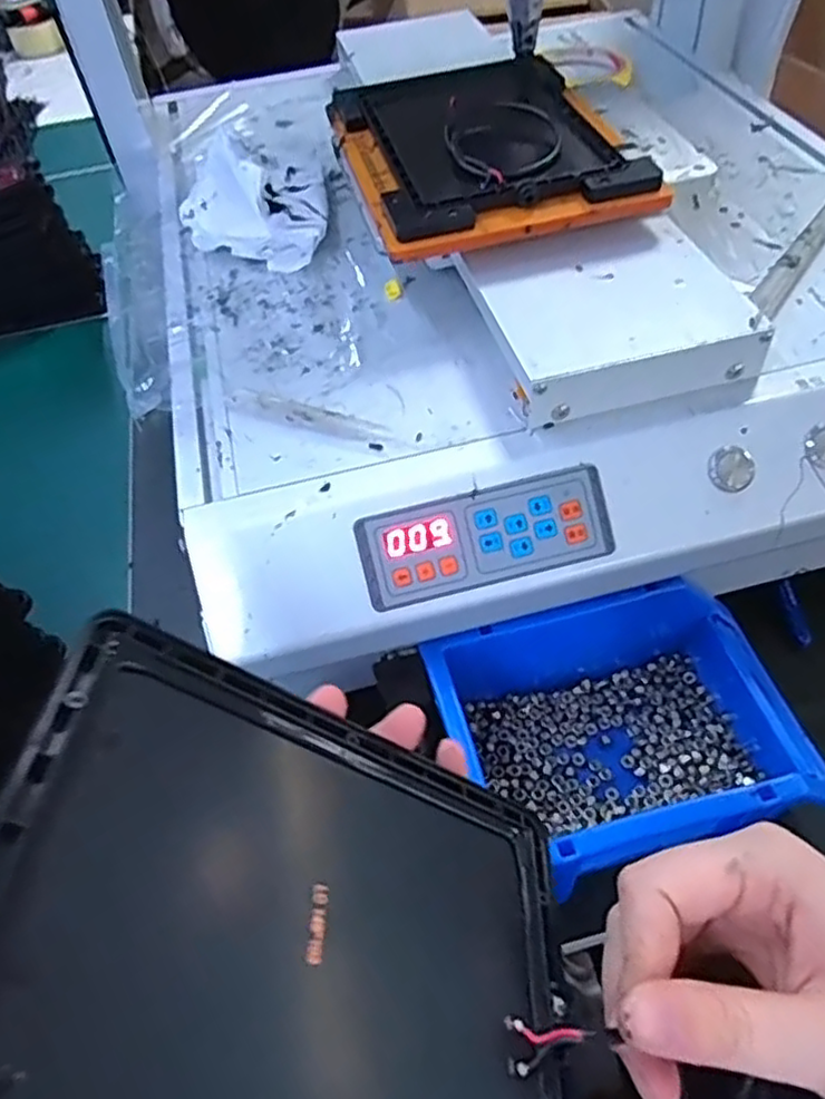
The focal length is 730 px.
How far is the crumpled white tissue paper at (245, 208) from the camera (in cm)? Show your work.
Opposite edges: (193, 182), (327, 230)
Actual span ≈ 9.1 cm
Span in the image = √((327 − 193)² + (230 − 182)²) = 142 px
Depth = focal length × actual span / span in the image = 730 × 9.1 / 142 = 46.8 cm
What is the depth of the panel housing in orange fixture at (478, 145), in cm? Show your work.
Opposite edges: (370, 221), (657, 165)
Actual span ≈ 17.0 cm
Span in the image = √((657 − 370)² + (221 − 165)²) = 292 px
Depth = focal length × actual span / span in the image = 730 × 17.0 / 292 = 42.5 cm
